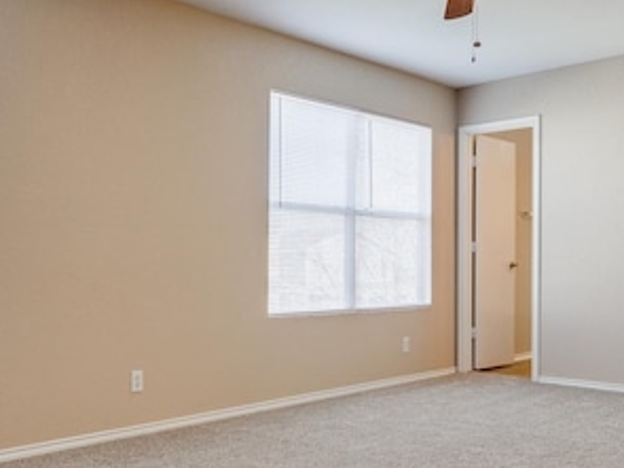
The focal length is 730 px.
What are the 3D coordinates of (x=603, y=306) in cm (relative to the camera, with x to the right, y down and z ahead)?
(226, 56, 560)

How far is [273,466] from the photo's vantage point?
11.2ft

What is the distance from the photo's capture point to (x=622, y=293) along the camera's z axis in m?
5.50

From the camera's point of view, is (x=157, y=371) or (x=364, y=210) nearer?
(x=157, y=371)

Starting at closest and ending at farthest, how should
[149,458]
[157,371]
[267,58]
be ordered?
1. [149,458]
2. [157,371]
3. [267,58]

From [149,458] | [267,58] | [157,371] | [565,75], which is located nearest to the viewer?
[149,458]

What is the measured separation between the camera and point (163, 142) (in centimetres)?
433

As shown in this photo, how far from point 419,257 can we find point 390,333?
781 mm

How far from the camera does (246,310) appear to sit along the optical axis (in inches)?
186

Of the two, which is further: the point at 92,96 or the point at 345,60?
the point at 345,60

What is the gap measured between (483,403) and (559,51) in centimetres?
264

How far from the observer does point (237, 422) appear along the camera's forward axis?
14.4 ft

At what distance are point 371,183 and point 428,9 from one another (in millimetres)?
1612

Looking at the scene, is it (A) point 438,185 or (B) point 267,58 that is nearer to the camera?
(B) point 267,58

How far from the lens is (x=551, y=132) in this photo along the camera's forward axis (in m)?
5.96

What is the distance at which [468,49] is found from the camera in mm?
5366

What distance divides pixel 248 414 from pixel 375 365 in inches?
54.3

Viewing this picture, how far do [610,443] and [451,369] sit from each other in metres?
2.61

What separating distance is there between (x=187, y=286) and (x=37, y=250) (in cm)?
97

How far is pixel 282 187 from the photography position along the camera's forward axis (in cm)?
506

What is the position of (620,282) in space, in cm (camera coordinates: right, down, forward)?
(235, 38, 551)

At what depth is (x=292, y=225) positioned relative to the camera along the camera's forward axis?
512 cm

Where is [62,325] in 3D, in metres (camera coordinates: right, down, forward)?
(-1.31, 0.48, 3.79)
